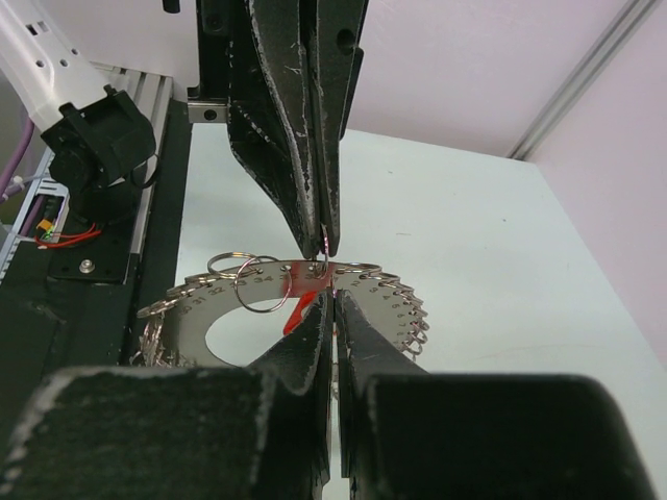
(1) How far back from the lens is the surface at (528, 110)? A rough figure will do.
Solution: 83 cm
(2) How far does the camera sit from the surface at (83, 229)? A rough figure will do.
Solution: 45 cm
(3) So how far is the surface at (598, 321) from the surface at (5, 208)? A rough figure will do.
Solution: 81 cm
(4) Of the surface at (374, 190) and the surface at (5, 208), which lies nearer to the camera?
Solution: the surface at (5, 208)
